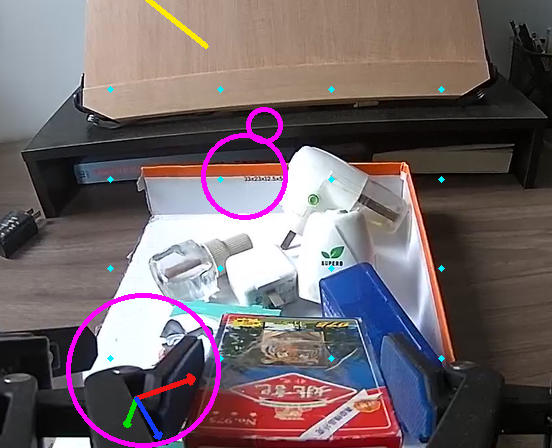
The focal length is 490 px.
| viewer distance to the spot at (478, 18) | 43 centimetres. |
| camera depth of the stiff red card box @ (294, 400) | 12 centimetres. |
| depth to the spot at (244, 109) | 43 centimetres. |
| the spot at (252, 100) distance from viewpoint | 43 centimetres. |
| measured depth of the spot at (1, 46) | 58 centimetres. |
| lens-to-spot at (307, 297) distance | 33 centimetres. |
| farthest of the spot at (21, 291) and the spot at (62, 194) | The spot at (62, 194). |
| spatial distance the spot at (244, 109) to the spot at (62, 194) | 21 centimetres. |
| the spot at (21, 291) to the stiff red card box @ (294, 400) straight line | 34 centimetres. |
